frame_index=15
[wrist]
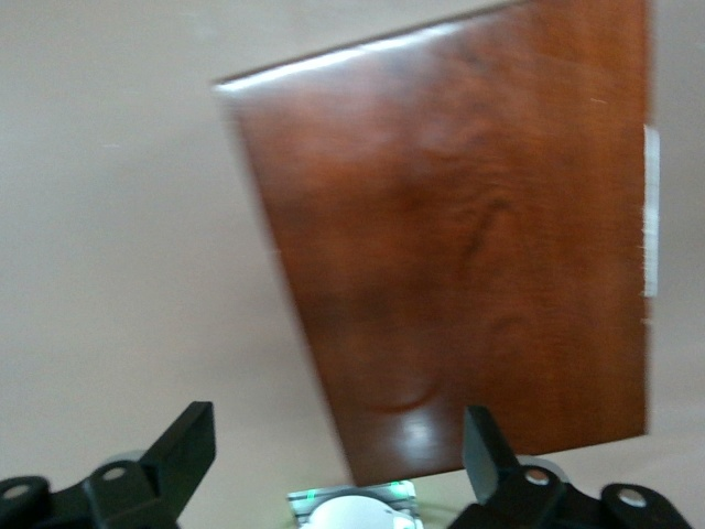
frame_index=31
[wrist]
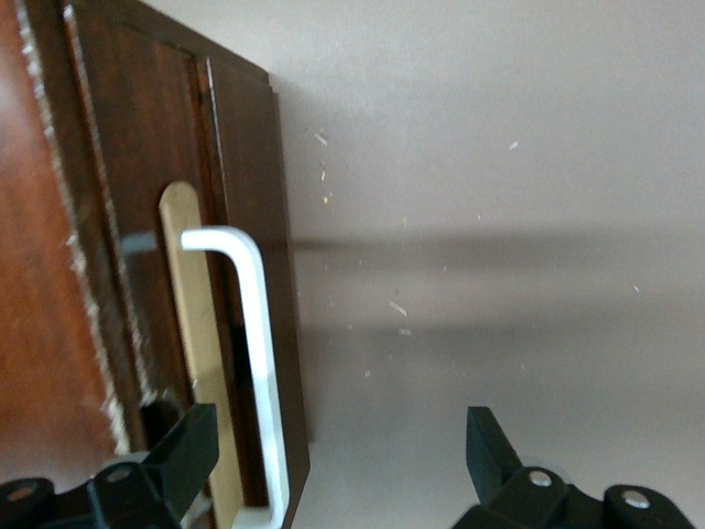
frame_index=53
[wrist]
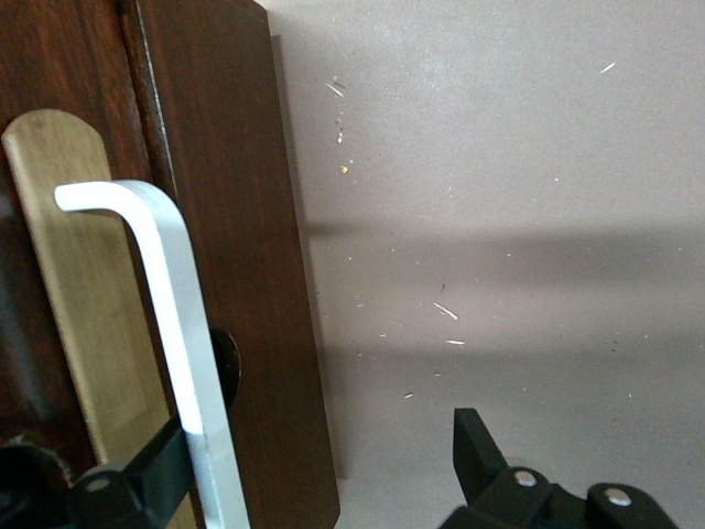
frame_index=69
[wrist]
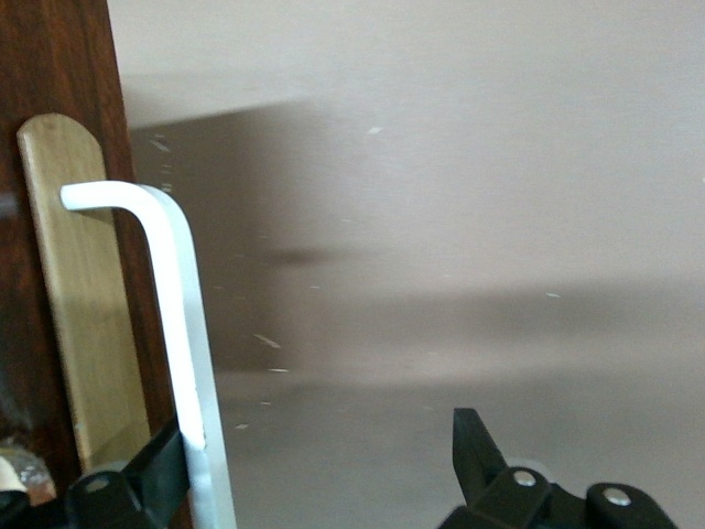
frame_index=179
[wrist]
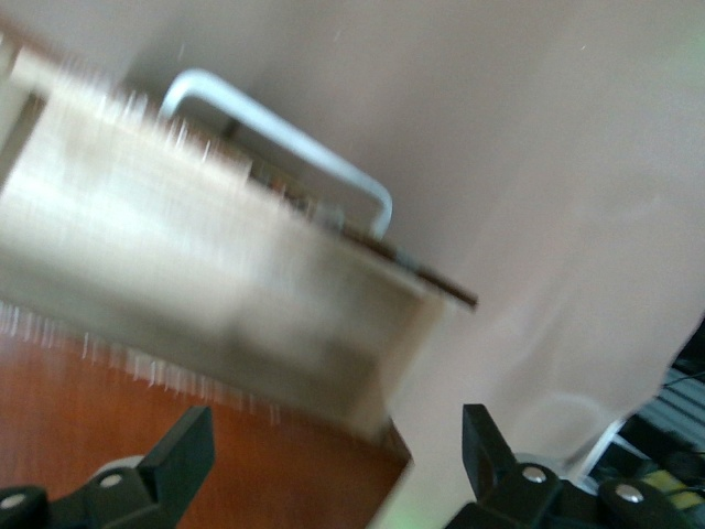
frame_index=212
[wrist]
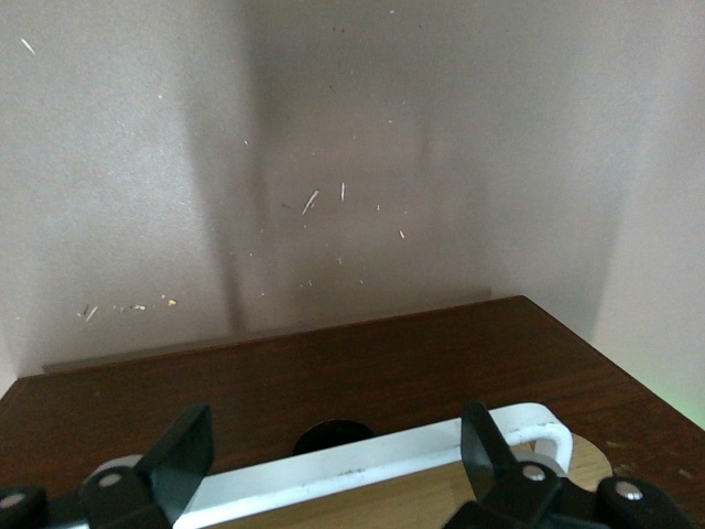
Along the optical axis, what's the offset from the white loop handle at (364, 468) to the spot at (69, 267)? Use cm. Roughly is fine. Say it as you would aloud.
Nine centimetres.
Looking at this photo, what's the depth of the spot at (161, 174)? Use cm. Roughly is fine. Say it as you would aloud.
Twenty-three centimetres.
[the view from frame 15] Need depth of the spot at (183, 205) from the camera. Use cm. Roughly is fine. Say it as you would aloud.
Fifty centimetres.
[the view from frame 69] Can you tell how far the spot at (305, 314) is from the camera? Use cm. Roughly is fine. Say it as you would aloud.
Twenty-eight centimetres.
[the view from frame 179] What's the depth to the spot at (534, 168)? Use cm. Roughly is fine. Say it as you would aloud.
Fifty-one centimetres.
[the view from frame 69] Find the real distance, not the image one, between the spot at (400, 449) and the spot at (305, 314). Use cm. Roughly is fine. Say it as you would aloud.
Eleven centimetres.
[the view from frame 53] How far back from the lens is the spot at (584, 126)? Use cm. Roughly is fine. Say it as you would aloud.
Twenty-one centimetres.
